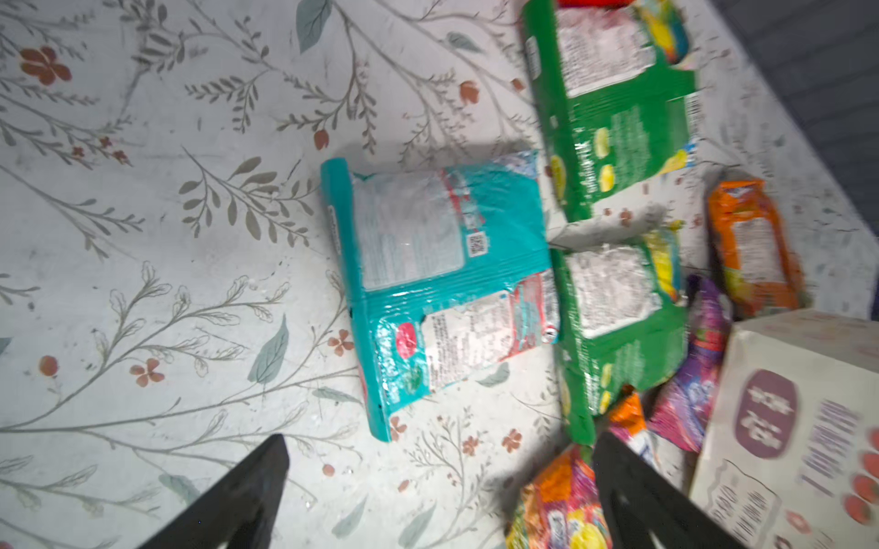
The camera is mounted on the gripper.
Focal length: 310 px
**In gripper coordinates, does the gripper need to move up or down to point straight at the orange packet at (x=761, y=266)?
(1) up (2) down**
(2)

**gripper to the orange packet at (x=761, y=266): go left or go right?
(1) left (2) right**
(2)

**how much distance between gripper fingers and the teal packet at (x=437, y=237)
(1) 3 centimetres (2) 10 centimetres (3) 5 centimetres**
(2)

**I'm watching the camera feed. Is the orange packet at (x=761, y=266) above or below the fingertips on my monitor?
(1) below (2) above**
(2)

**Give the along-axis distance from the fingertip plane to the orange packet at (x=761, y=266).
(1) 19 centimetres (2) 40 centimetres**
(1)

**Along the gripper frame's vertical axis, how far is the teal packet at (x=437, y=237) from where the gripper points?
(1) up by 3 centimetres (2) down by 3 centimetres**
(1)

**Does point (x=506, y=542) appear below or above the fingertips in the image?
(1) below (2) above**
(1)

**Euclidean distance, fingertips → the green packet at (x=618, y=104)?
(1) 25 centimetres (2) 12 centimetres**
(1)

